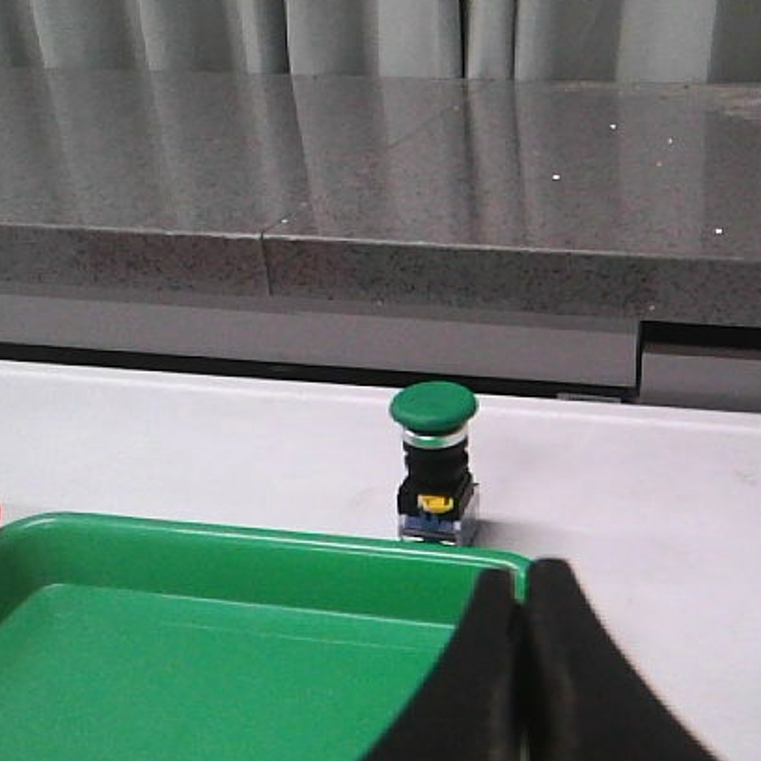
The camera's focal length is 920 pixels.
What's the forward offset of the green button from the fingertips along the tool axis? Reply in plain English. The forward offset of the green button from the gripper's fingertips along the gripper's pointing direction is 10.5 in.
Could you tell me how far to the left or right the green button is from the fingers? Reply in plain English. The horizontal offset in the image from the tool tip to the green button is 1.6 in left.
